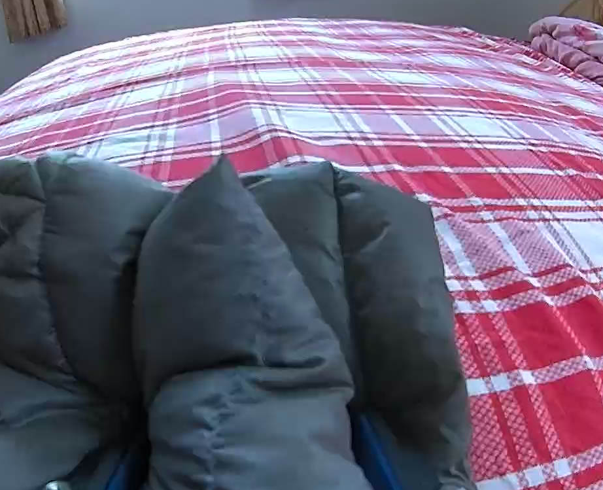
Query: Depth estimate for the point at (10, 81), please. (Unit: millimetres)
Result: Approximately 1617 millimetres.
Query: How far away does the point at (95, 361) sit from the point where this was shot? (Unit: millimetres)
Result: 98 millimetres or so.
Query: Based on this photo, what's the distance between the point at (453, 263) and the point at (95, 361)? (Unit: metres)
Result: Estimated: 0.165 metres.
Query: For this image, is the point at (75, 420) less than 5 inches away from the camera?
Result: yes
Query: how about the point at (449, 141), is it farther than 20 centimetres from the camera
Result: yes
